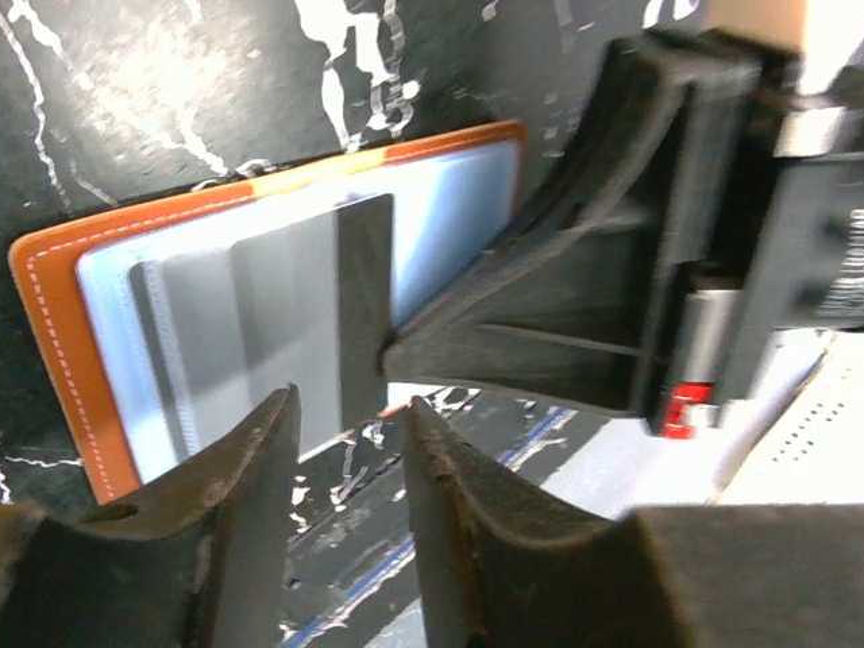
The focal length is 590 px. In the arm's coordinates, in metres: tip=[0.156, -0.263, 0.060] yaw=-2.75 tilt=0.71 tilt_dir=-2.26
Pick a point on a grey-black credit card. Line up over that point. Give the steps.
Grey-black credit card: at (263, 309)
Going straight down, the gripper lands at: (280, 342)
Error right in the picture ~ -0.005 m
Error up in the picture ~ 0.013 m
Picture right, in the arm's axes = (cos(yaw), sin(yaw)) = (cos(-2.75), sin(-2.75)) = (-0.924, -0.382)
Picture up, in the arm's axes = (-sin(yaw), cos(yaw)) = (0.382, -0.924)
Move = error right * picture right + error up * picture up = -0.005 * (-0.924, -0.382) + 0.013 * (0.382, -0.924) = (0.010, -0.010) m
New position = tip + move = (0.156, -0.263) + (0.010, -0.010) = (0.166, -0.273) m
Distance to move = sqrt(0.010**2 + (-0.010)**2) = 0.014 m
Already lined up (within 0.02 m)? 0.014 < 0.02, so yes
